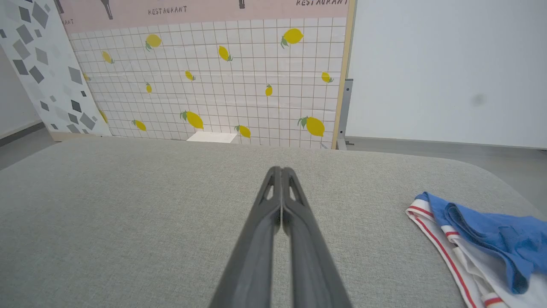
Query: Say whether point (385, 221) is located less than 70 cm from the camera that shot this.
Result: yes
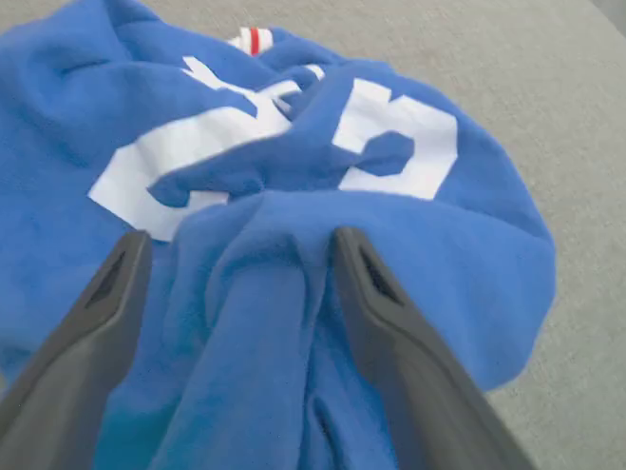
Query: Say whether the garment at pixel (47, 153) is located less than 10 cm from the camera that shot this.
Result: no
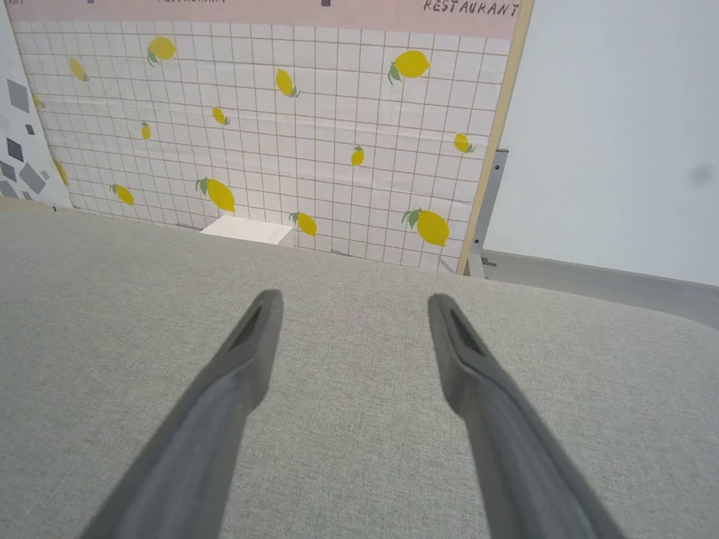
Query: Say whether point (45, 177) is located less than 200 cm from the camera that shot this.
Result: yes
